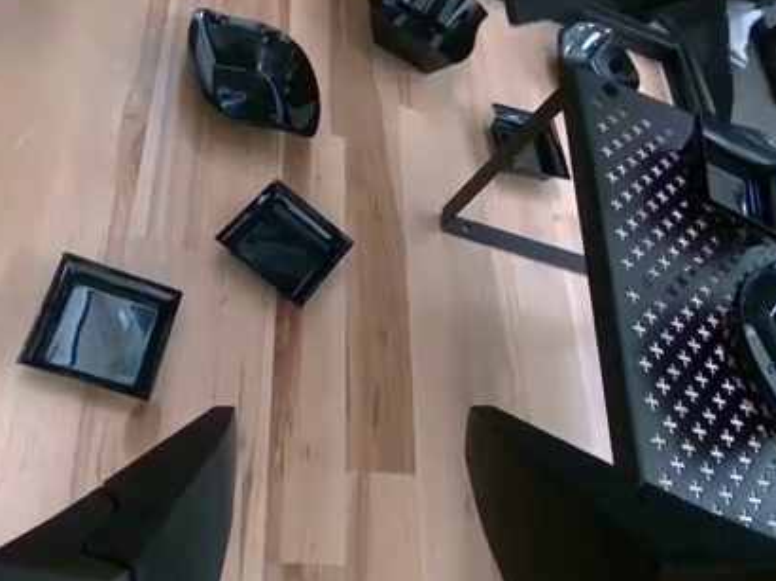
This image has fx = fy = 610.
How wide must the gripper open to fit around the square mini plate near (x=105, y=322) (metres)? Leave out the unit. 0.060
